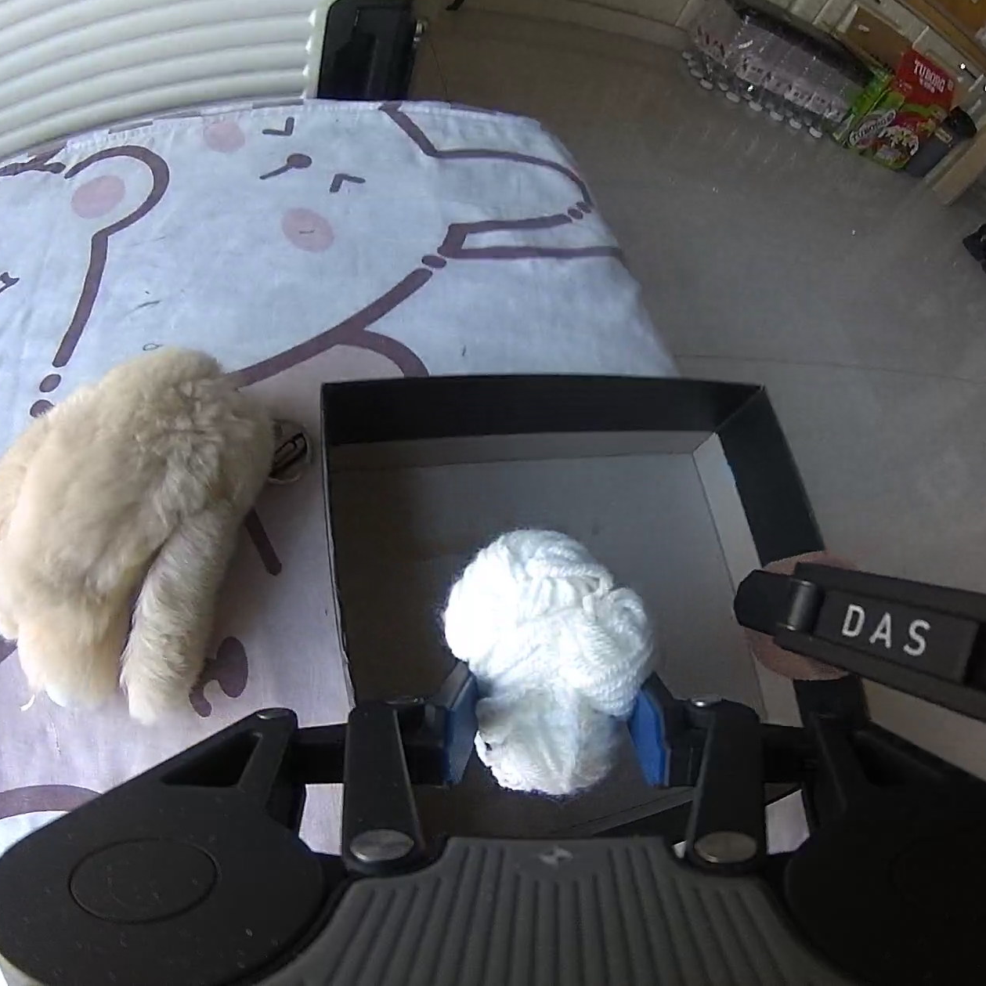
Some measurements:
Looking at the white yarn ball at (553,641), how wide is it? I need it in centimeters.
4.2 cm
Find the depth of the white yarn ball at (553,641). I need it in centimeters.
13.3 cm
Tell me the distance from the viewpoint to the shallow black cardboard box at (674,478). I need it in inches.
12.2 in
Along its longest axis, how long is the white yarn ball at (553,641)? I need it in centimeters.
6.7 cm
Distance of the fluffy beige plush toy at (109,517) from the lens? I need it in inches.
6.1 in
